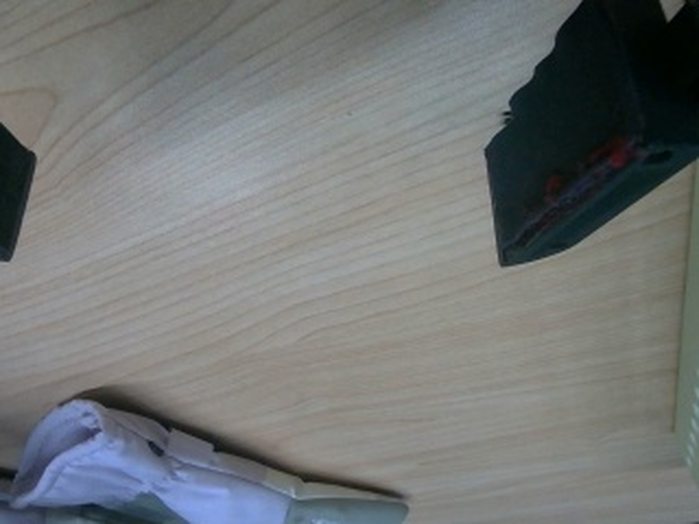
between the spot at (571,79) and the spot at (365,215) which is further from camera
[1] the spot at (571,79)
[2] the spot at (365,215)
2
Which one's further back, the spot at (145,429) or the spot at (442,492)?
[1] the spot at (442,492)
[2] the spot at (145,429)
1
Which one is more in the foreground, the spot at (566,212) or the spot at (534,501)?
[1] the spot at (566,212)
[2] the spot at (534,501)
1
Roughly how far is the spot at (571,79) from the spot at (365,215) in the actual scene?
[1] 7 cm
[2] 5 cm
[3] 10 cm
3
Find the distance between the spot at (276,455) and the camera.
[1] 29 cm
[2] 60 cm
1
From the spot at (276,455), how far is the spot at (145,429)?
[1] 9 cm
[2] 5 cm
1
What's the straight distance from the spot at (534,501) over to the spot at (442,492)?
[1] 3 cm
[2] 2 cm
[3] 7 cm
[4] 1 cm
3
